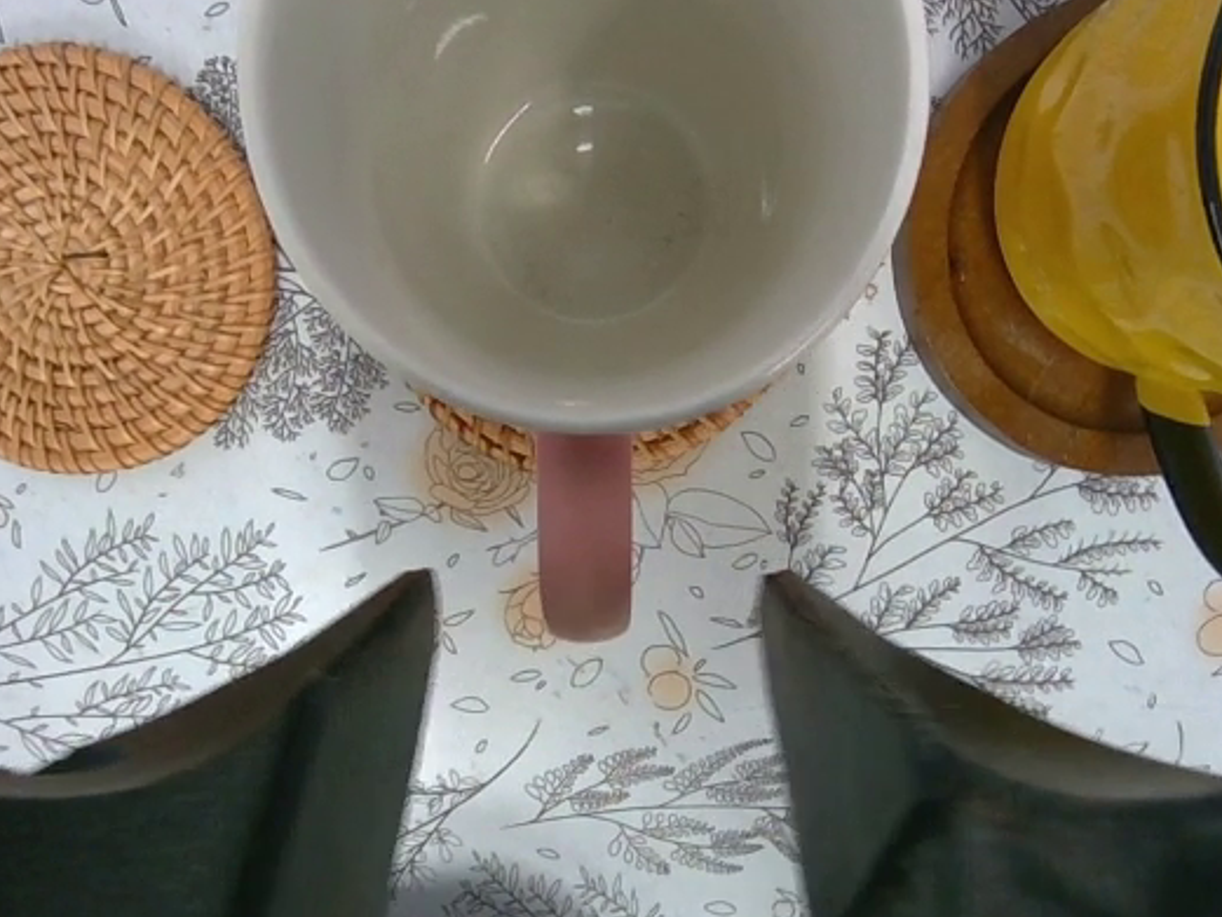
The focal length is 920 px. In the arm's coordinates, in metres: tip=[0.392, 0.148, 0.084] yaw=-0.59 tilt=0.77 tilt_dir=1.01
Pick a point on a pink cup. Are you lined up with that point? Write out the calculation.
Pink cup: pixel (582, 141)
Where the gripper would land, going straight down: (597, 594)
Error right in the image ≈ -0.005 m
Error up in the image ≈ 0.087 m
Image right, in the arm's axes = (cos(yaw), sin(yaw)) = (cos(-0.59), sin(-0.59)) = (0.831, -0.556)
Image up, in the arm's axes = (-sin(yaw), cos(yaw)) = (0.556, 0.831)
Move = error right · image right + error up · image up = -0.005 · (0.831, -0.556) + 0.087 · (0.556, 0.831) = (0.044, 0.075) m
New position = tip + move = (0.392, 0.148) + (0.044, 0.075) = (0.436, 0.223) m
Length of the move = √(0.044² + 0.075²) = 0.087 m
Lined up (within 0.02 m)? 0.087 ≥ 0.02, so no
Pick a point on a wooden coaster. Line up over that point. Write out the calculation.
Wooden coaster: pixel (969, 329)
Where the gripper would land, going straight down: (597, 594)
Error right in the image ≈ 0.083 m
Error up in the image ≈ 0.046 m
Image right, in the arm's axes = (cos(yaw), sin(yaw)) = (cos(-0.59), sin(-0.59)) = (0.831, -0.556)
Image up, in the arm's axes = (-sin(yaw), cos(yaw)) = (0.556, 0.831)
Move = error right · image right + error up · image up = 0.083 · (0.831, -0.556) + 0.046 · (0.556, 0.831) = (0.095, -0.008) m
New position = tip + move = (0.392, 0.148) + (0.095, -0.008) = (0.487, 0.140) m
Length of the move = √(0.095² + (-0.008)²) = 0.095 m
Lined up before the move (within 0.02 m)? 0.095 ≥ 0.02, so no
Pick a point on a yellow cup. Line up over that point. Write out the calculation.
Yellow cup: pixel (1157, 167)
Where the gripper would land, going straight down: (597, 594)
Error right in the image ≈ 0.082 m
Error up in the image ≈ 0.066 m
Image right, in the arm's axes = (cos(yaw), sin(yaw)) = (cos(-0.59), sin(-0.59)) = (0.831, -0.556)
Image up, in the arm's axes = (-sin(yaw), cos(yaw)) = (0.556, 0.831)
Move = error right · image right + error up · image up = 0.082 · (0.831, -0.556) + 0.066 · (0.556, 0.831) = (0.105, 0.009) m
New position = tip + move = (0.392, 0.148) + (0.105, 0.009) = (0.497, 0.157) m
Length of the move = √(0.105² + 0.009²) = 0.105 m
Lined up before the move (within 0.02 m)? 0.105 ≥ 0.02, so no
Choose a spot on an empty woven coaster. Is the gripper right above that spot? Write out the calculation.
Empty woven coaster: pixel (66, 259)
Where the gripper would land, going straight down: (597, 594)
Error right in the image ≈ -0.127 m
Error up in the image ≈ 0.063 m
Image right, in the arm's axes = (cos(yaw), sin(yaw)) = (cos(-0.59), sin(-0.59)) = (0.831, -0.556)
Image up, in the arm's axes = (-sin(yaw), cos(yaw)) = (0.556, 0.831)
Move = error right · image right + error up · image up = -0.127 · (0.831, -0.556) + 0.063 · (0.556, 0.831) = (-0.071, 0.123) m
New position = tip + move = (0.392, 0.148) + (-0.071, 0.123) = (0.321, 0.271) m
Length of the move = √((-0.071)² + 0.123²) = 0.142 m
Lined up (within 0.02 m)? 0.142 ≥ 0.02, so no
